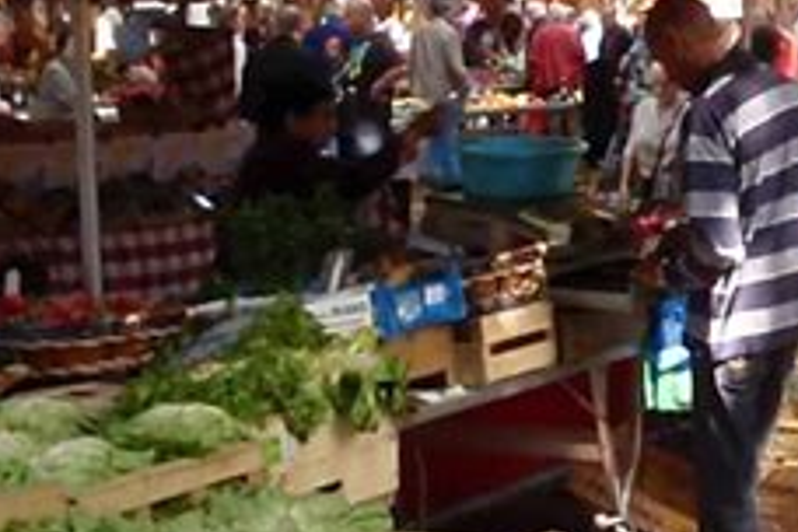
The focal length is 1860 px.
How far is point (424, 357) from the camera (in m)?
5.33
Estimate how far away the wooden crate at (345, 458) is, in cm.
452.3
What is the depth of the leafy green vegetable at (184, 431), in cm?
397.9
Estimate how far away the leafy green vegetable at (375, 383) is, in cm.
454.3
